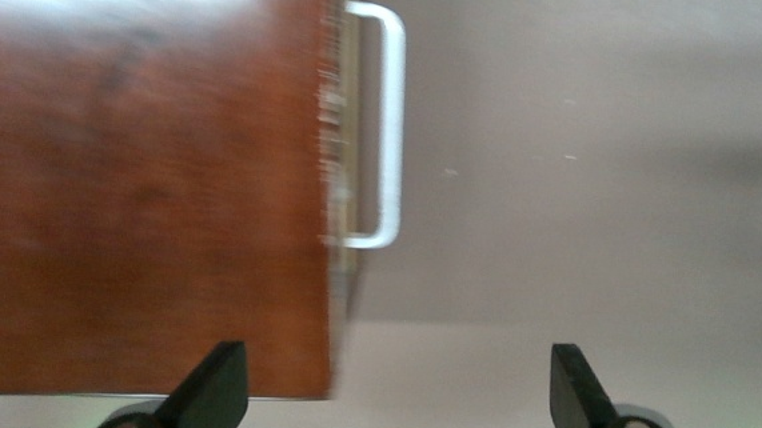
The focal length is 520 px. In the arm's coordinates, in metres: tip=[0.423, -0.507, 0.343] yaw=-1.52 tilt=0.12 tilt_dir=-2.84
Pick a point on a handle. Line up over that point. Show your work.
Handle: pixel (393, 80)
Where the gripper would land: (409, 165)
Error right in the image ≈ -0.007 m
Error up in the image ≈ 0.086 m
Image right, in the arm's axes = (cos(yaw), sin(yaw)) = (cos(-1.52), sin(-1.52)) = (0.051, -0.999)
Image up, in the arm's axes = (-sin(yaw), cos(yaw)) = (0.999, 0.051)
Move = error right × image right + error up × image up = -0.007 × (0.051, -0.999) + 0.086 × (0.999, 0.051) = (0.086, 0.011) m
Goal = tip + move = (0.423, -0.507) + (0.086, 0.011) = (0.509, -0.496) m
Distance to move = √(0.086² + 0.011²) = 0.087 m
Lined up to begin with (within 0.02 m)? 0.087 ≥ 0.02, so no
